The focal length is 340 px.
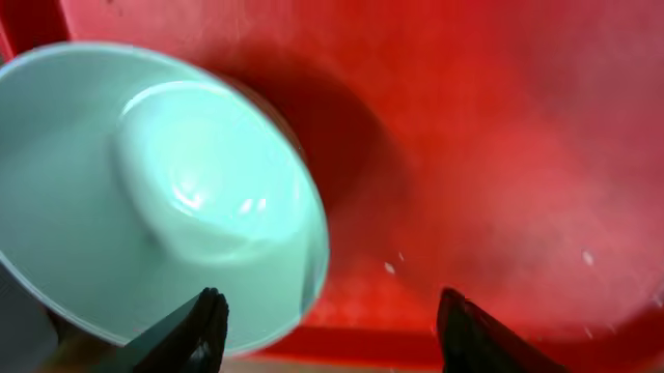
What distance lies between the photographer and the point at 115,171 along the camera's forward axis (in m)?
0.148

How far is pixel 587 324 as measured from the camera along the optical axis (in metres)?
0.183

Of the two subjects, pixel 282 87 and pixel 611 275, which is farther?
pixel 611 275

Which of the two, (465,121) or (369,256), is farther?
(369,256)

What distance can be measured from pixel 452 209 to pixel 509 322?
0.083 meters

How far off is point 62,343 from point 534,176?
0.983ft

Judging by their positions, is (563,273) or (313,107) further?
(563,273)

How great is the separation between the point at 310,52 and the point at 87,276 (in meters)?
0.131

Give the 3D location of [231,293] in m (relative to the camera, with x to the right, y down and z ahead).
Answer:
(-0.048, 0.050, 0.157)

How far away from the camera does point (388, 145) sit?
143 millimetres

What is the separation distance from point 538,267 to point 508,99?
90mm

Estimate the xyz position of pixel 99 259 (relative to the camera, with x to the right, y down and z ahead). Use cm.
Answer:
(-10.2, 3.1, 14.5)

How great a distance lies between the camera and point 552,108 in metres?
0.134

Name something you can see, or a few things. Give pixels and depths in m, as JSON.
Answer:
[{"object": "pale green bowl", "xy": [156, 197], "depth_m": 0.156}, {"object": "red tray", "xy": [498, 155], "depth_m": 0.143}]

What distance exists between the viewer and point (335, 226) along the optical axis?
162 millimetres

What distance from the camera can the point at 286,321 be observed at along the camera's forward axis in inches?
5.32

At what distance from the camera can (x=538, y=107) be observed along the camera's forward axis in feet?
0.438

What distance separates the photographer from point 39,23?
125mm
